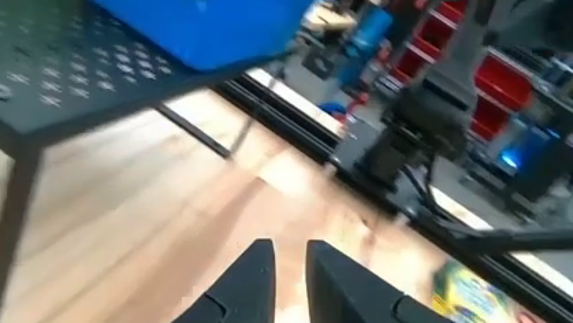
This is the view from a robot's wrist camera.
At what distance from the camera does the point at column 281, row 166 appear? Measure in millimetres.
I'd estimate 518 mm.
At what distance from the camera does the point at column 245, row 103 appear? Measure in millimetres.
I'd estimate 586 mm.
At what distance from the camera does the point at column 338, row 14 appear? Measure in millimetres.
I'd estimate 2141 mm.
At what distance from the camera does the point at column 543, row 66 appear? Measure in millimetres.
I'd estimate 3616 mm.
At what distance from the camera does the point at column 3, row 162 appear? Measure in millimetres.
I'd estimate 305 mm.
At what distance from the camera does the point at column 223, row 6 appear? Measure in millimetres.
I'd estimate 221 mm.
